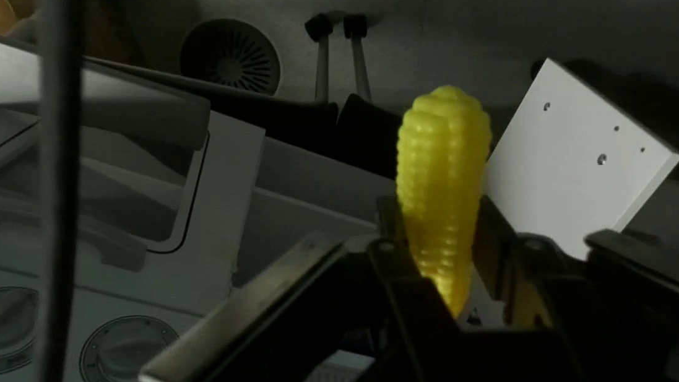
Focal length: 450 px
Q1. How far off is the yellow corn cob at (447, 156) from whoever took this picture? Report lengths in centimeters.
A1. I'd say 14.0 centimeters.

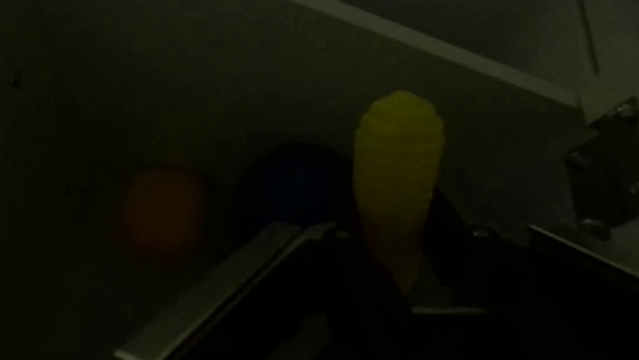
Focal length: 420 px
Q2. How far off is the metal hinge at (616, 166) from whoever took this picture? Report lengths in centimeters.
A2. I'd say 15.5 centimeters.

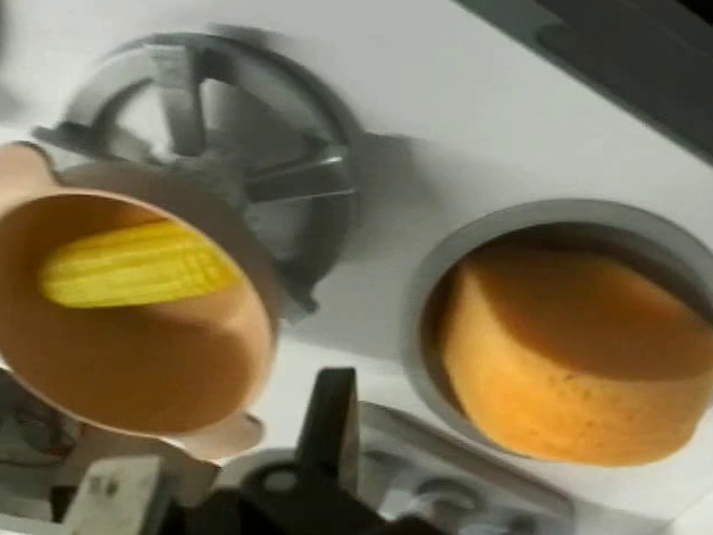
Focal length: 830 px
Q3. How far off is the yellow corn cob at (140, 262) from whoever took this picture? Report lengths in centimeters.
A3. I'd say 33.1 centimeters.

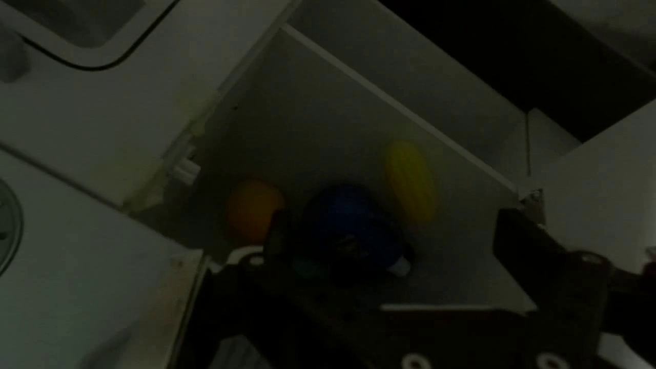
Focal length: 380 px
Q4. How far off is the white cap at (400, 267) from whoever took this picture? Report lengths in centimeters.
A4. I'd say 39.1 centimeters.

